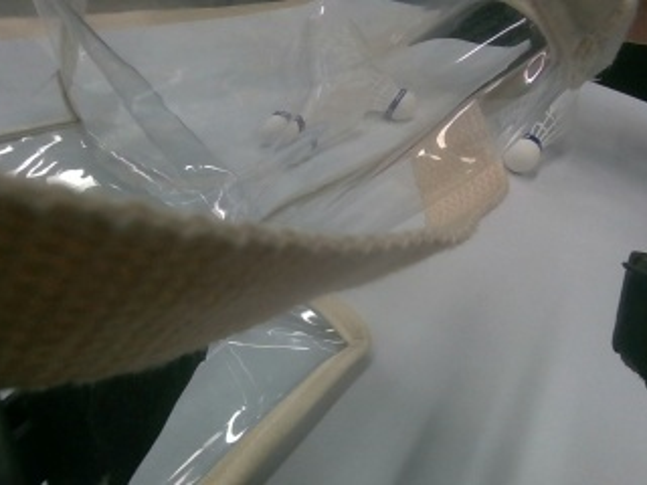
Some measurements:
From the lens, pixel 261,435 is about 143 mm away.
Along the camera's viewing axis, pixel 552,298 is 223 mm out.
The estimated distance from pixel 49,170 to pixel 595,87 is 575 mm.
In this image, the depth of pixel 332,427 is roughly 159 mm.
